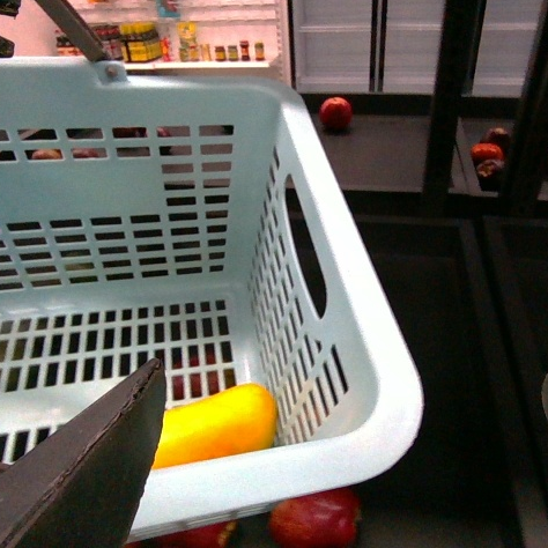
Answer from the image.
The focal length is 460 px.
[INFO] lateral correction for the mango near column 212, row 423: Left
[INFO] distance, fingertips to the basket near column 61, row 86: 12 in
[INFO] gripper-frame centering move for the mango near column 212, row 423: Left 3 in, down 7 in
